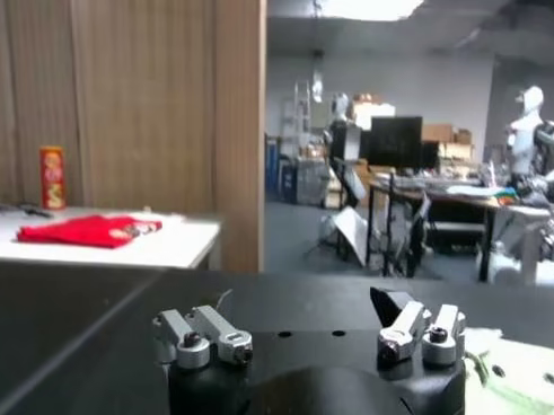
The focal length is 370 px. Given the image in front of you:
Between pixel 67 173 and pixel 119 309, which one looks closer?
pixel 119 309

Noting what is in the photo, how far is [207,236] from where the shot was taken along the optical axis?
3.323ft

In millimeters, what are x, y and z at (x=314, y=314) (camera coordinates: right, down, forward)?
(54, 154, 533)

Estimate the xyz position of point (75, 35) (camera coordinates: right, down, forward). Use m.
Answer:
(-0.705, -0.600, 1.309)

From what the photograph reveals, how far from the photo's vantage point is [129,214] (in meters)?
1.149

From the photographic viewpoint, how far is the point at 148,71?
140.4 centimetres

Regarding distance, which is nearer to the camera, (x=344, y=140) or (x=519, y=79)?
(x=344, y=140)

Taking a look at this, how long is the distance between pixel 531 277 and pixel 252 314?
5.663 ft

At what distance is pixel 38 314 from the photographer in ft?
1.671

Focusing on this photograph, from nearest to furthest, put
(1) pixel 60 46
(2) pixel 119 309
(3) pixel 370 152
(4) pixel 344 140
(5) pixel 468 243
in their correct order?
1. (2) pixel 119 309
2. (1) pixel 60 46
3. (3) pixel 370 152
4. (4) pixel 344 140
5. (5) pixel 468 243

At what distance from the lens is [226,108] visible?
132.8 cm

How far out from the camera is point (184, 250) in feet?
2.831

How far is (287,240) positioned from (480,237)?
2.129 meters

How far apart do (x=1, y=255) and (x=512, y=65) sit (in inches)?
329.56

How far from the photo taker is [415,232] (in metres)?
2.300

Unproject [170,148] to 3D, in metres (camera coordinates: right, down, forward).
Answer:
(-0.416, -0.233, 1.473)

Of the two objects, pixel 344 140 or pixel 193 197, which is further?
pixel 344 140

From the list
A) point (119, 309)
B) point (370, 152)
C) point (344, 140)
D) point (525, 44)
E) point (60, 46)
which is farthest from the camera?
point (525, 44)

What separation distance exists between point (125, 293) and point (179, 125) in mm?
999

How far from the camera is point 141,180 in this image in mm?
1476

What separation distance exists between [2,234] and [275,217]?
15.545ft

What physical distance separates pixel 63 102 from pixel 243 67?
737 millimetres

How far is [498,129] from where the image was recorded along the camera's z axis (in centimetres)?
703.1
